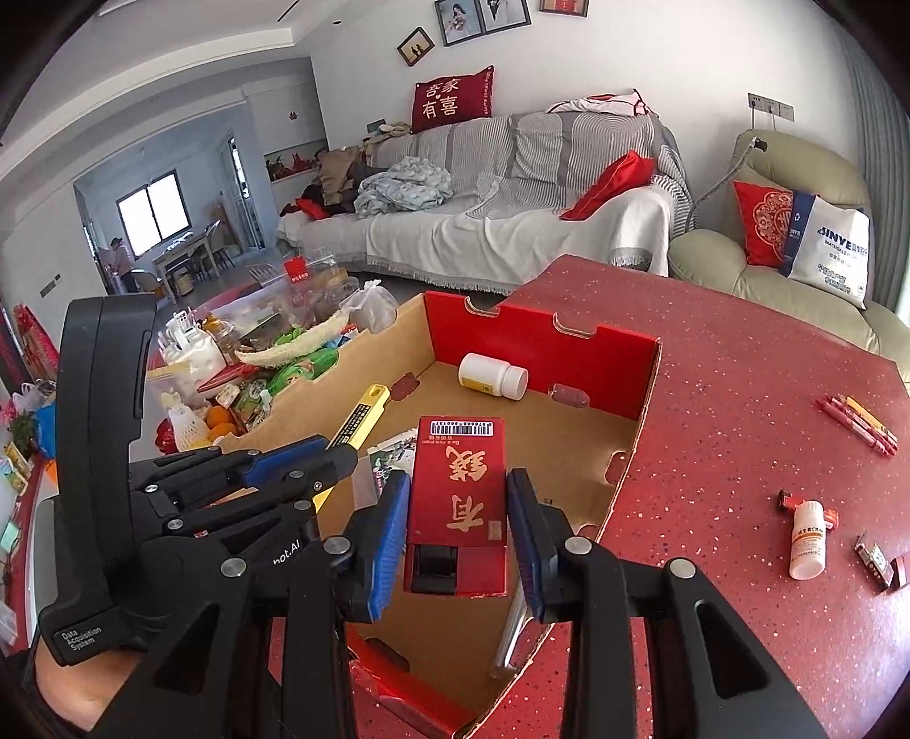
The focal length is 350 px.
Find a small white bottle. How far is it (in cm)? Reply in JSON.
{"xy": [482, 373], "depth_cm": 33.4}
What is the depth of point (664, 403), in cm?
31.0
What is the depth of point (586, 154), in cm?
131.8
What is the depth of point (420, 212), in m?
1.604
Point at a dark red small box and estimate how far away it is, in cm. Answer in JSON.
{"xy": [456, 517], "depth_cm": 11.0}
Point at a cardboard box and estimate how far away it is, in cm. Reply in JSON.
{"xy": [447, 640], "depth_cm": 18.0}
